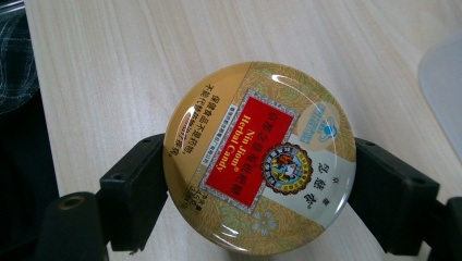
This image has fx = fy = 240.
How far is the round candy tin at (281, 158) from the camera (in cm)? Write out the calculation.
True span ~ 6.7 cm
Endpoints: (163, 158), (354, 158)
Span in the image = 354 - 163 = 191 px
Depth = focal length * true span / span in the image = 240 * 6.7 / 191 = 8.4 cm
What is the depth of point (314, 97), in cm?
8.2
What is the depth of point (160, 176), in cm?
8.7
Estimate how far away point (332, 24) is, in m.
0.153
